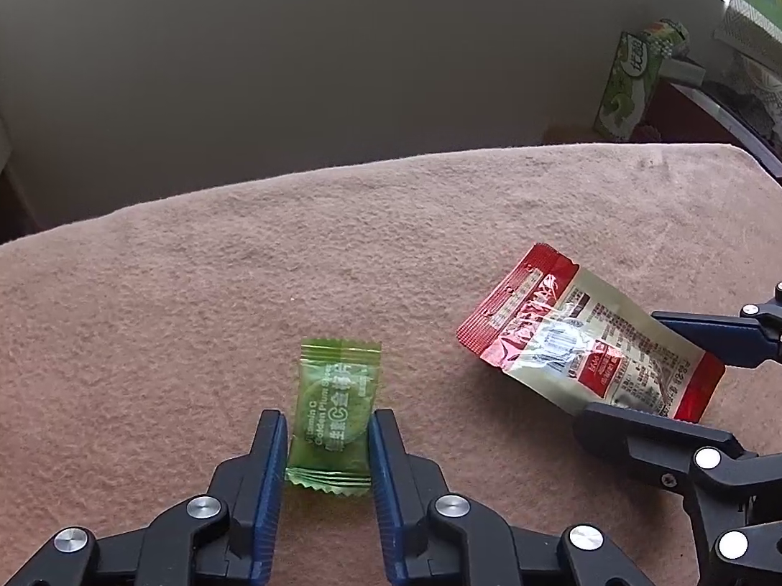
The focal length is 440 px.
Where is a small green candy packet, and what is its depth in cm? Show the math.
Location: (337, 371)
Opposite edges: (327, 491), (339, 339)
Size in pixels = √((339 - 327)² + (491 - 339)²) = 152 px
Real size ≈ 4.6 cm
Distance from the camera = focal length · real size / size in pixels = 440 · 4.6 / 152 = 13.3 cm
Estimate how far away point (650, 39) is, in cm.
55.3
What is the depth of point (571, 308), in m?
0.142
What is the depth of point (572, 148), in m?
0.249
